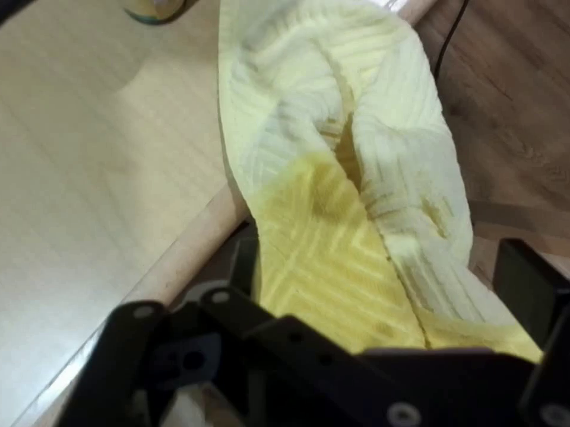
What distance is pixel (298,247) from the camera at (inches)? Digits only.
9.7
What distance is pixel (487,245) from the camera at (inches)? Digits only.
21.2
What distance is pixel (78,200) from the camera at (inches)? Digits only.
11.8
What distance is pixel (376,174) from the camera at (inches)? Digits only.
9.6
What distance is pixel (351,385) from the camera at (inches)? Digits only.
3.0
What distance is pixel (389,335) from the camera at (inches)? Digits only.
9.2
